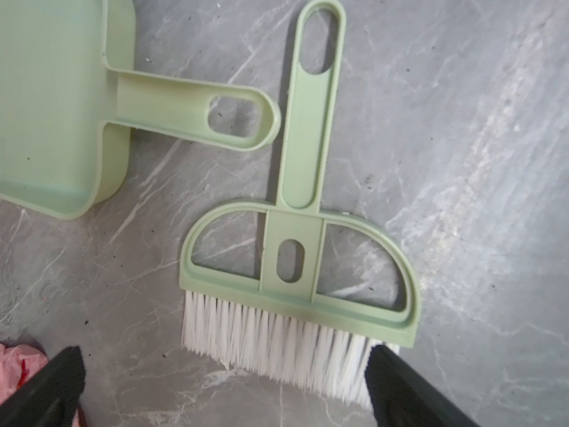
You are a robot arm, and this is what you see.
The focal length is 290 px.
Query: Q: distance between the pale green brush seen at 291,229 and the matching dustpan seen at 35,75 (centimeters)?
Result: around 16.1 cm
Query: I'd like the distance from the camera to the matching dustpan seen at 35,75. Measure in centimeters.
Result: around 13.7 cm
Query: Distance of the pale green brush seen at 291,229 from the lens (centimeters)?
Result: around 14.1 cm
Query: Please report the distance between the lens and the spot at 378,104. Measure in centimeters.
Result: around 12.5 cm
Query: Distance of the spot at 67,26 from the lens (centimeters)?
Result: around 12.9 cm
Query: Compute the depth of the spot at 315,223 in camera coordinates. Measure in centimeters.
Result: around 13.9 cm
